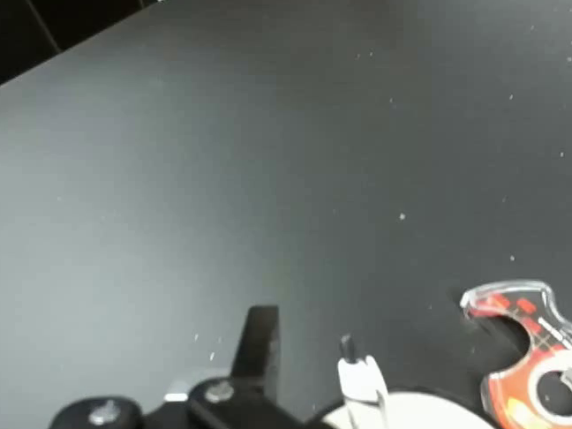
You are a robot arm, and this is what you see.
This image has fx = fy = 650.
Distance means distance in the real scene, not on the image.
The vector from the spot at x=268, y=268 to the spot at x=136, y=237 has a length of 7.2 centimetres.
The vector from the spot at x=354, y=80 to the marker seen at x=364, y=386 has a length of 22.1 centimetres.
The vector from the spot at x=18, y=407 to the spot at x=448, y=108 has a length of 27.1 centimetres.
The vector from the spot at x=555, y=410 to the spot at x=522, y=389 has a length of 2.4 centimetres.
